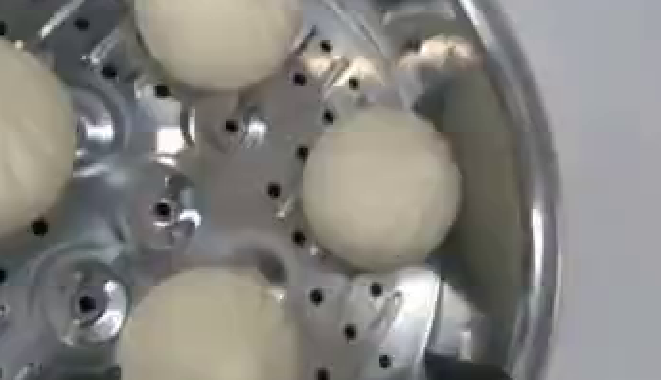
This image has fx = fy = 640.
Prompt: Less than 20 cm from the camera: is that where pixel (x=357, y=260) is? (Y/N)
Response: N

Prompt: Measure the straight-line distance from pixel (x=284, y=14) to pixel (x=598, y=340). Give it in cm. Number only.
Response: 37.0

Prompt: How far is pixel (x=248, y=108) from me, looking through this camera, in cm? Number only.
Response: 29.7

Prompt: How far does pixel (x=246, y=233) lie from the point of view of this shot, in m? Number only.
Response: 0.281

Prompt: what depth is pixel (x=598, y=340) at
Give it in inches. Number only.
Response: 19.9

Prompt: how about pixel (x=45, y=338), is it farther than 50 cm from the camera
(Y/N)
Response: N

